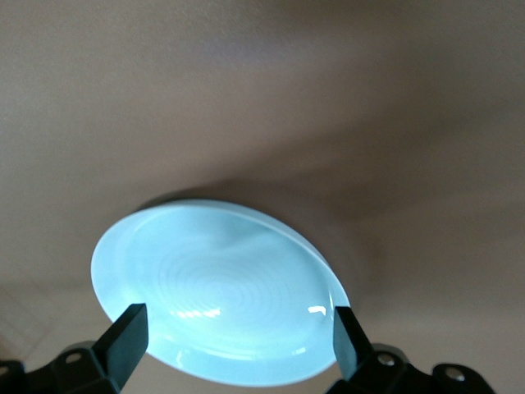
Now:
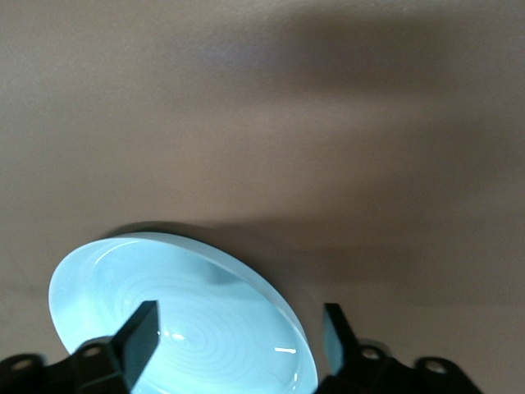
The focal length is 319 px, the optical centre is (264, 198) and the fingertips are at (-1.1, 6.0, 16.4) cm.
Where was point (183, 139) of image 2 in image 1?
[184, 105]
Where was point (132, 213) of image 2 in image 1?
[150, 187]
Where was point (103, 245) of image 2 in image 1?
[129, 224]
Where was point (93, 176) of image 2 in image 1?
[108, 161]
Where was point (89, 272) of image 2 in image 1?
[123, 253]
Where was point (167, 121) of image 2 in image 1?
[166, 91]
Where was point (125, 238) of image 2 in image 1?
[145, 213]
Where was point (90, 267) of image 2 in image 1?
[123, 249]
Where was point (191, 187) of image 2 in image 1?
[199, 150]
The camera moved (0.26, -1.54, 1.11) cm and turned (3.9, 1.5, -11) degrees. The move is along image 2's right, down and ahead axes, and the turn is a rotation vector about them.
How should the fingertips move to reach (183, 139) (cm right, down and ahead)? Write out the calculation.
Same point in image 1: (184, 105)
Lens distortion: small
Without the rotation = (184, 105) rotated by (-3.9, -1.5, 11) degrees = (194, 113)
Parallax in y = 113 - 139 = -26 px
Pixels from centre = 113 - 198 = -85 px
Depth = (focal length × move down - pixels from centre × move ahead) / parallax = (319 × (-1.54) - (-85) × 1.11) / (-26) = (-491.26 - (-94.35)) / (-26) = -396.91 / (-26) = 15.3 cm
Right of the camera = (x - centre x) × depth / focal length = (183 - 264) × 15.3 / 319 = -3.9 cm
Down from the camera = (y - centre y) × depth / focal length = (139 - 198) × 15.3 / 319 = -2.8 cm
Offset = (right, down, depth) - fingertips = (-3.9, -2.8, 15.3) - (-1.1, 6.0, 16.4) = (-2.8, -8.8, -1.1) cm
Would closing now pinch that exact spot? no
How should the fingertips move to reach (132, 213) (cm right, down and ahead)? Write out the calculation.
Same point in image 1: (150, 187)
Lens distortion: small
Without the rotation = (150, 187) rotated by (-3.9, -1.5, 11) degrees = (143, 186)
Parallax in y = 186 - 213 = -27 px
Pixels from centre = 186 - 198 = -12 px
Depth = (focal length × move down - pixels from centre × move ahead) / parallax = (319 × (-1.54) - (-12) × 1.11) / (-27) = (-491.26 - (-13.32)) / (-27) = -477.94 / (-27) = 17.7 cm
Right of the camera = (x - centre x) × depth / focal length = (132 - 264) × 17.7 / 319 = -7.3 cm
Down from the camera = (y - centre y) × depth / focal length = (213 - 198) × 17.7 / 319 = 0.8 cm
Offset = (right, down, depth) - fingertips = (-7.3, 0.8, 17.7) - (-1.1, 6.0, 16.4) = (-6.2, -5.2, 1.3) cm
Would closing now pinch that exact spot? no
